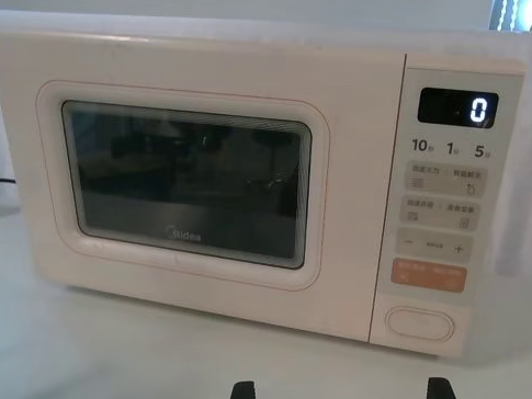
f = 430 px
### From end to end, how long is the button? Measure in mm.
58

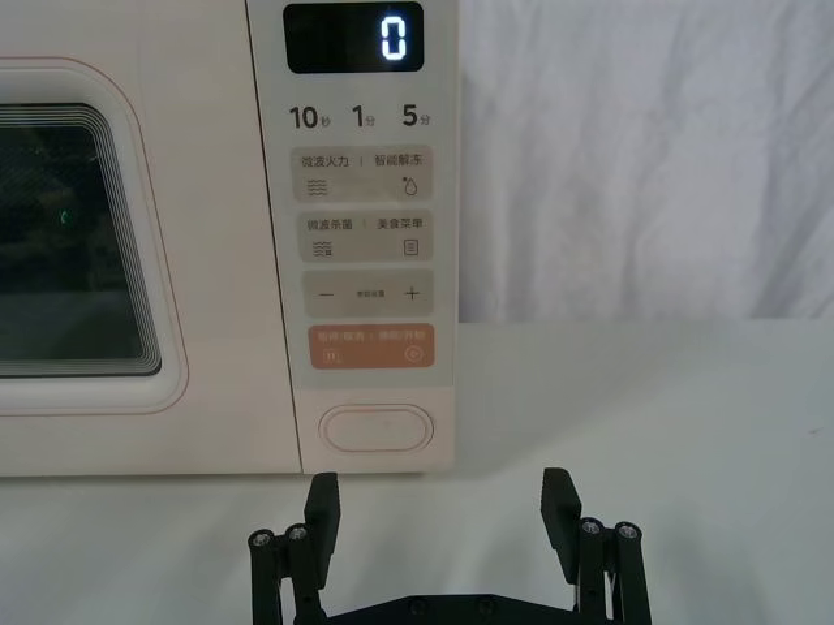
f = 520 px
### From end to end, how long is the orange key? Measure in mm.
59

